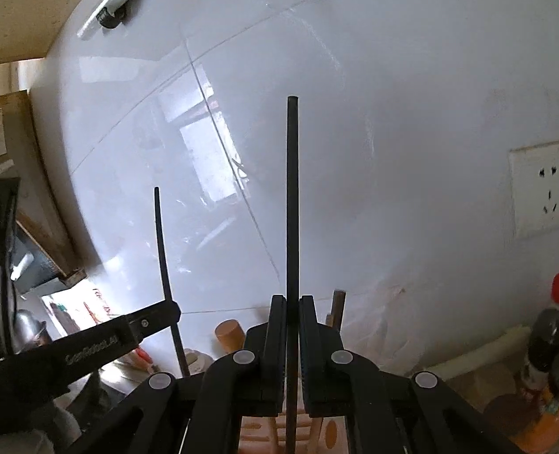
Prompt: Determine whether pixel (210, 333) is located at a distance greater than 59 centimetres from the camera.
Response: No

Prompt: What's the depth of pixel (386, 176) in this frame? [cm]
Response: Pixel (386, 176) sits about 22.5 centimetres away.

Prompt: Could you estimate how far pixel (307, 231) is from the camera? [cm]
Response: The camera is 27.1 centimetres from pixel (307, 231).

